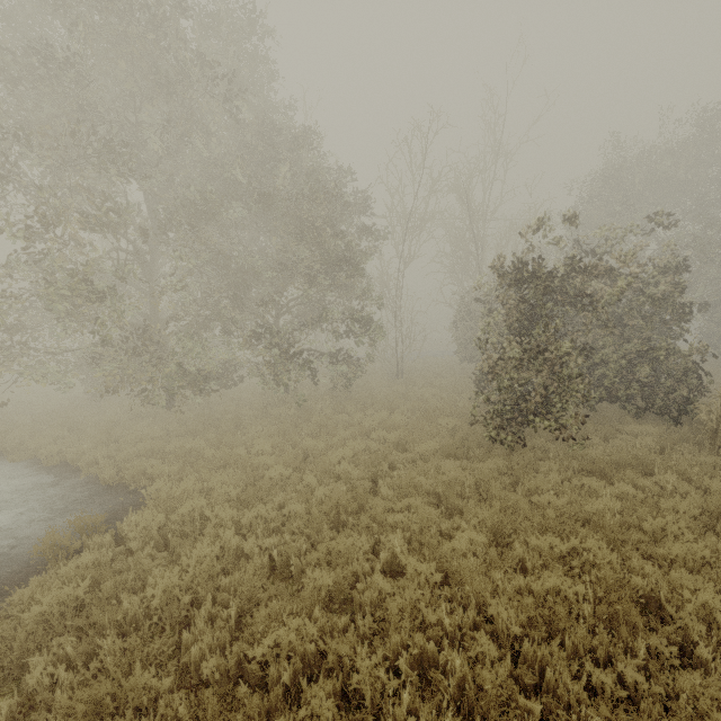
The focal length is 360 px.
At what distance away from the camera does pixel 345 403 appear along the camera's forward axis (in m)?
14.9

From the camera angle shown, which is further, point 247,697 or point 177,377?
point 177,377

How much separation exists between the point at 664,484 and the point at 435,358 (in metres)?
23.5

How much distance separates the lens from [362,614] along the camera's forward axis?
15.6ft

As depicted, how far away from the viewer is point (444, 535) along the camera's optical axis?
6262mm

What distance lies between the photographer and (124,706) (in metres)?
3.46

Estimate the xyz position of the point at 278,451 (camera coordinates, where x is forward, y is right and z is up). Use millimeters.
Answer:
(10461, -2370, -2632)

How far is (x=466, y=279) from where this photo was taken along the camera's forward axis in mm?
24047

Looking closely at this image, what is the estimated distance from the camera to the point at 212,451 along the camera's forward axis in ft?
31.3

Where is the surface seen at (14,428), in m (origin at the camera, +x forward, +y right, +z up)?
(13.78, -13.24, -2.61)

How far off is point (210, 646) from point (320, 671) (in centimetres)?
130

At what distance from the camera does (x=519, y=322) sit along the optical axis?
833 cm

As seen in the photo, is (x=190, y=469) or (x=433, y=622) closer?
(x=433, y=622)

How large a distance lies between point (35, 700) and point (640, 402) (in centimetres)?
1711

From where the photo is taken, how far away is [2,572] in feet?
19.7

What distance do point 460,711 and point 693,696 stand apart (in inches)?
84.1

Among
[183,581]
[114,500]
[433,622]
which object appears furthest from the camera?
[114,500]

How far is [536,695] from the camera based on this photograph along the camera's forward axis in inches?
145

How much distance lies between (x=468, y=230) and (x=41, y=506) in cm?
1936

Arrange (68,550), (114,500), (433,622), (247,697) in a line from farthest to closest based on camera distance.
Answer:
(114,500) → (68,550) → (433,622) → (247,697)

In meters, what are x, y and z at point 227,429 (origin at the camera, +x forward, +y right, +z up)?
(12.31, -4.56, -2.37)

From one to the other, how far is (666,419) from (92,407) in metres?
22.9
